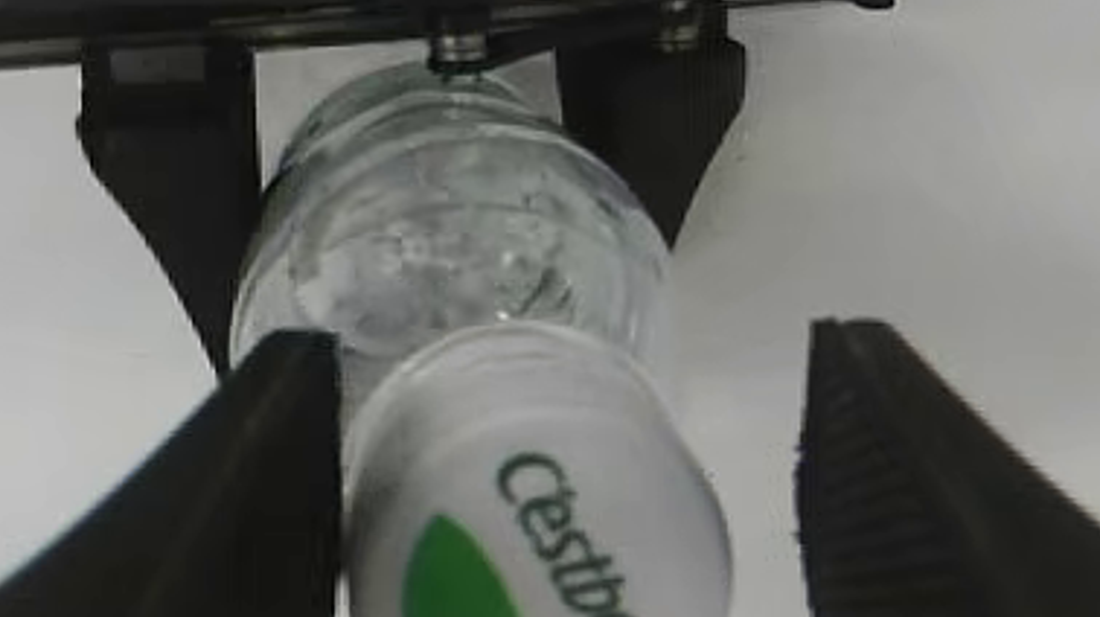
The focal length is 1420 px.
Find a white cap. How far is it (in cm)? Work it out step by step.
Location: (539, 542)
Edges: (350, 548), (728, 548)
Apparent size = 728 − 350 = 378 px
Physical size ≈ 2.9 cm
Depth = focal length × physical size / apparent size = 1420 × 2.9 / 378 = 10.9 cm
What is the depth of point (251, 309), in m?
0.162
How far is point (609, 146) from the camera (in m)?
0.210
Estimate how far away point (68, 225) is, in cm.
26.6
